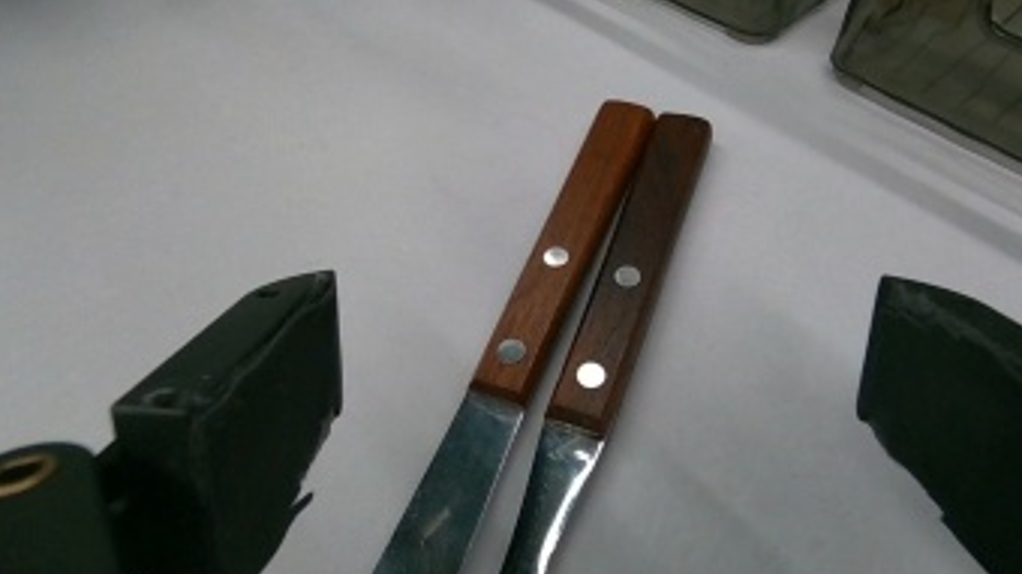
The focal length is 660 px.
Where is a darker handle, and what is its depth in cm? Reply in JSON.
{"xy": [584, 401], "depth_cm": 12.9}
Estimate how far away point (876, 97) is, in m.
0.20
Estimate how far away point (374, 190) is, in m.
0.18
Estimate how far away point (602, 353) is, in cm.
13.6
